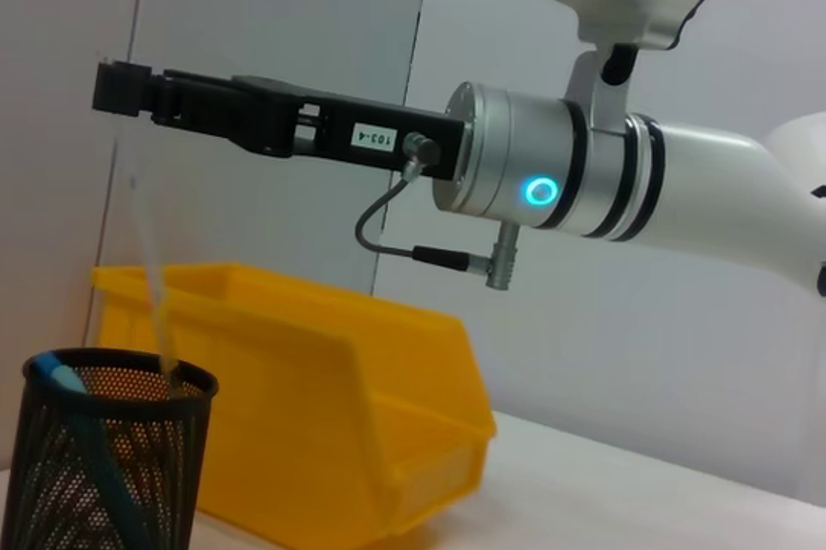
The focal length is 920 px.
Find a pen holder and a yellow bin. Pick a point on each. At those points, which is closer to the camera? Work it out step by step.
Pen holder: pixel (107, 458), depth ≈ 36.3 cm
Yellow bin: pixel (355, 424), depth ≈ 46.3 cm
Comparison: 36.3 < 46.3
Closer to the camera: pen holder
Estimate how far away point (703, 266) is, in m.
0.81
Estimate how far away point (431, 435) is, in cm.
57.2
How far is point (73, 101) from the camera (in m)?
0.55
